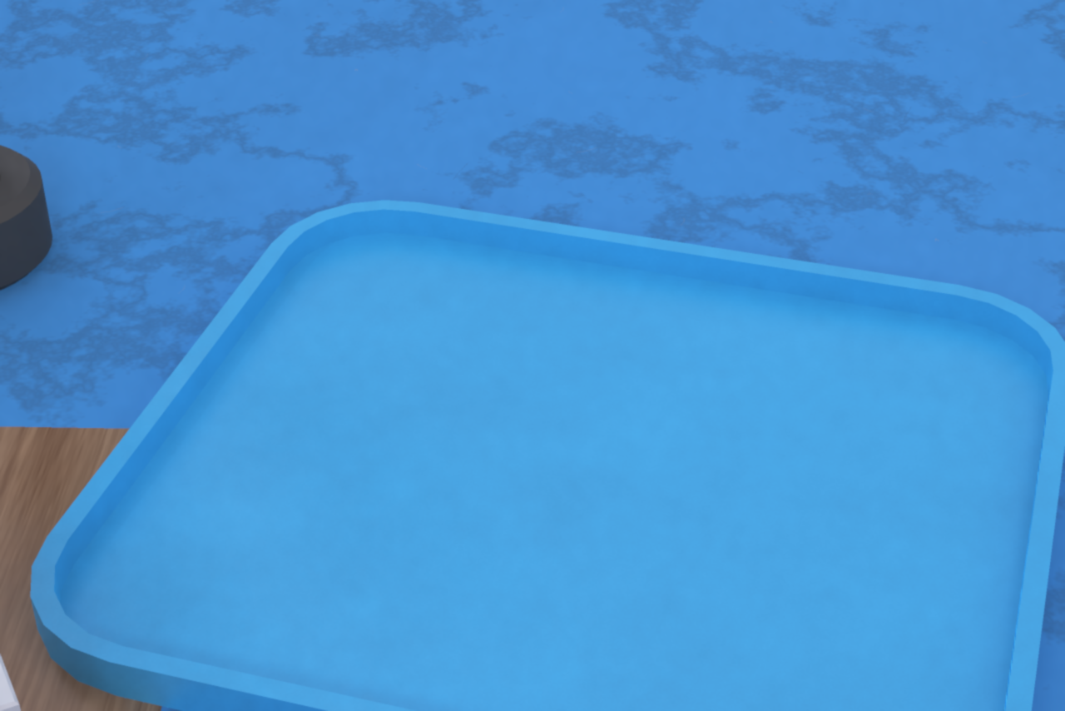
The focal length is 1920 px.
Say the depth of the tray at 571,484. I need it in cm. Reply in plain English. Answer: I'd say 65 cm.
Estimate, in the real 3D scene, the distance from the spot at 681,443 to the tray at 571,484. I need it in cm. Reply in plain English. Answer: Straight line: 4 cm.
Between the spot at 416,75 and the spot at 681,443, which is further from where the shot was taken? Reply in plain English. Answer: That's the spot at 416,75.
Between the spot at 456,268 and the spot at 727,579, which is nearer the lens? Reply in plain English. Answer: The spot at 727,579, I think.
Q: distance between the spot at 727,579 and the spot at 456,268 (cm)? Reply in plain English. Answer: Close to 20 cm.
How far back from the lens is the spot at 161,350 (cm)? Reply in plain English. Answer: I'd estimate 72 cm.
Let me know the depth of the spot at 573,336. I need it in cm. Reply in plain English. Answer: The depth is 72 cm.
